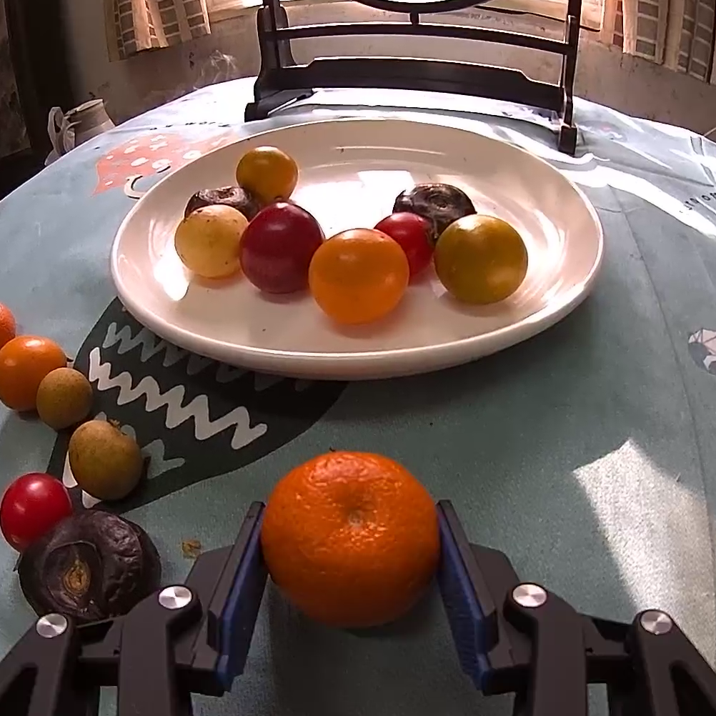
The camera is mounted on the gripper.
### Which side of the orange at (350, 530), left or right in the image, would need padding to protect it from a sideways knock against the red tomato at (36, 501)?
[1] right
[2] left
2

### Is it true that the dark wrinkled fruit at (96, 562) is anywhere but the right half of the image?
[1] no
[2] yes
2

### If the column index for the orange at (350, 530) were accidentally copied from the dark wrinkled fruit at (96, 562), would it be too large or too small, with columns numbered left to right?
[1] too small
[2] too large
1

